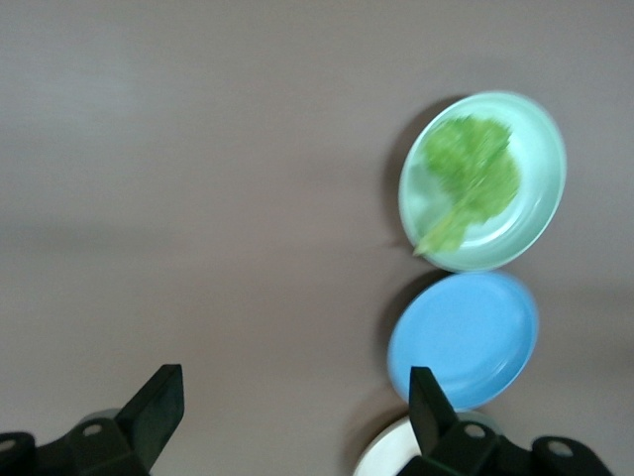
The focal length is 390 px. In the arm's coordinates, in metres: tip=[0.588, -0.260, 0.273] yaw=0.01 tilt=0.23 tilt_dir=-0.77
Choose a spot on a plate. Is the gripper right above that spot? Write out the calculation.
Plate: at (470, 326)
Spot straight below the gripper: (270, 239)
Gap right in the picture ≈ 0.251 m
Gap up in the picture ≈ -0.132 m
Picture right, in the arm's axes = (cos(yaw), sin(yaw)) = (cos(0.01), sin(0.01)) = (1.000, 0.010)
Picture up, in the arm's axes = (-sin(yaw), cos(yaw)) = (-0.010, 1.000)
Move = gap right × picture right + gap up × picture up = 0.251 × (1.000, 0.010) + (-0.132) × (-0.010, 1.000) = (0.252, -0.129) m
Target = tip + move = (0.588, -0.260) + (0.252, -0.129) = (0.840, -0.389) m
Distance to move = √(0.252² + (-0.129)²) = 0.283 m
Lined up (within 0.02 m)? 0.283 ≥ 0.02, so no
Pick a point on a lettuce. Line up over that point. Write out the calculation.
Lettuce: at (466, 153)
Spot straight below the gripper: (270, 239)
Gap right in the picture ≈ 0.212 m
Gap up in the picture ≈ 0.089 m
Picture right, in the arm's axes = (cos(yaw), sin(yaw)) = (cos(0.01), sin(0.01)) = (1.000, 0.010)
Picture up, in the arm's axes = (-sin(yaw), cos(yaw)) = (-0.010, 1.000)
Move = gap right × picture right + gap up × picture up = 0.212 × (1.000, 0.010) + 0.089 × (-0.010, 1.000) = (0.211, 0.091) m
Target = tip + move = (0.588, -0.260) + (0.211, 0.091) = (0.799, -0.169) m
Distance to move = √(0.211² + 0.091²) = 0.230 m
Lined up before the move (within 0.02 m)? 0.230 ≥ 0.02, so no
